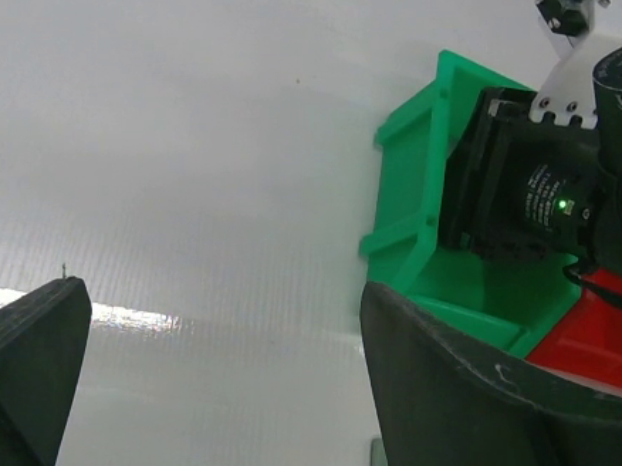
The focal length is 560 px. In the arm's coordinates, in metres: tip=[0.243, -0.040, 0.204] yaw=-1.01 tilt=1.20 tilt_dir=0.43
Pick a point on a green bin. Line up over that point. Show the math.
Green bin: pixel (507, 306)
Spot straight below the gripper: (126, 337)
Error right in the image ≈ 0.261 m
Error up in the image ≈ 0.030 m
Image right, in the arm's axes = (cos(yaw), sin(yaw)) = (cos(-1.01), sin(-1.01)) = (0.532, -0.847)
Image up, in the arm's axes = (-sin(yaw), cos(yaw)) = (0.847, 0.532)
Move = error right * image right + error up * image up = 0.261 * (0.532, -0.847) + 0.030 * (0.847, 0.532) = (0.164, -0.205) m
Target = tip + move = (0.243, -0.040) + (0.164, -0.205) = (0.407, -0.245) m
Length of the move = sqrt(0.164^2 + (-0.205)^2) = 0.263 m
Lined up to begin with (within 0.02 m)? 0.263 >= 0.02, so no
